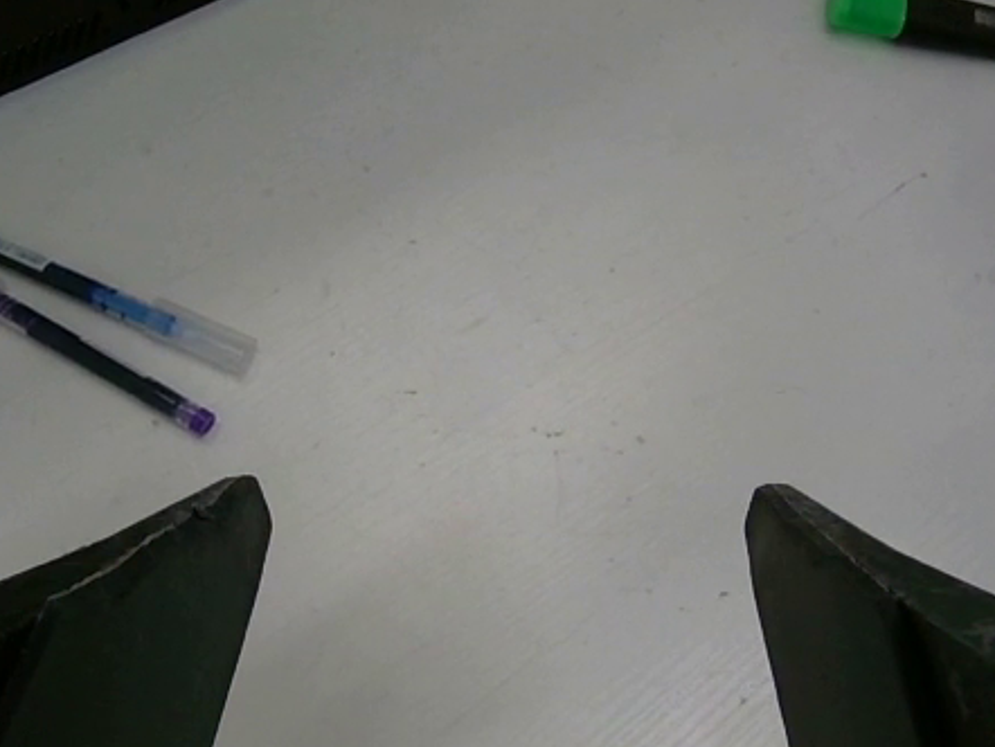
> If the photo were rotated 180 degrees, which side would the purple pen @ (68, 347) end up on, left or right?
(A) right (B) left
(A)
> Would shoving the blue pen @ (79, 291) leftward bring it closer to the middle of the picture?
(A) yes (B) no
(B)
